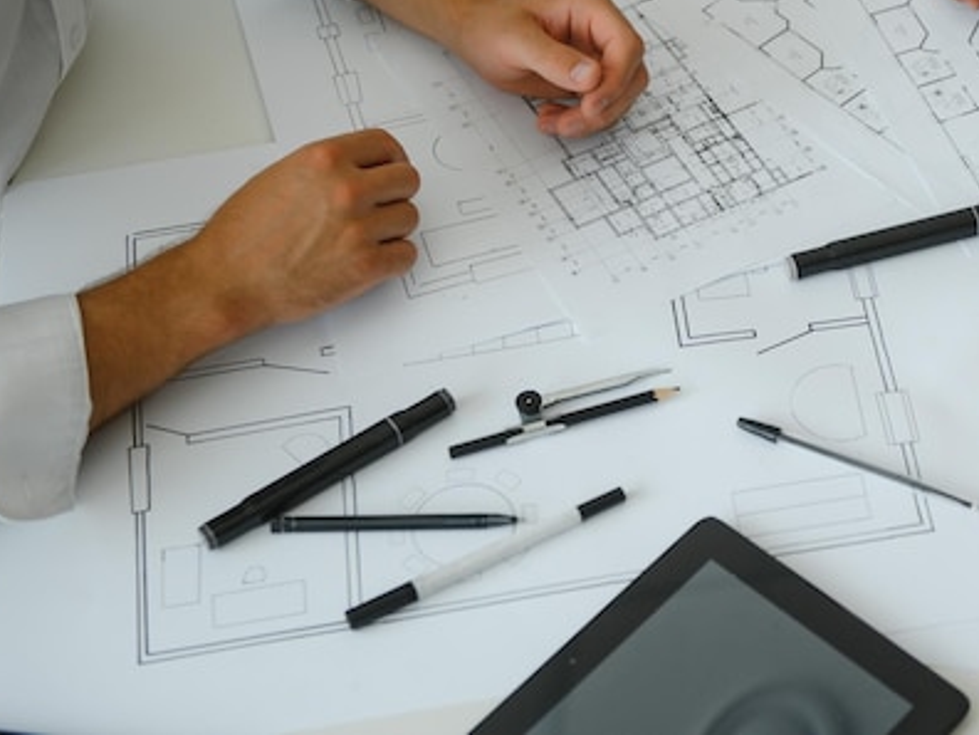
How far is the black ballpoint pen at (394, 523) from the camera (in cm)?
105.1
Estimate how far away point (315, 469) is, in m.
1.07
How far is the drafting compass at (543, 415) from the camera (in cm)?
110.1
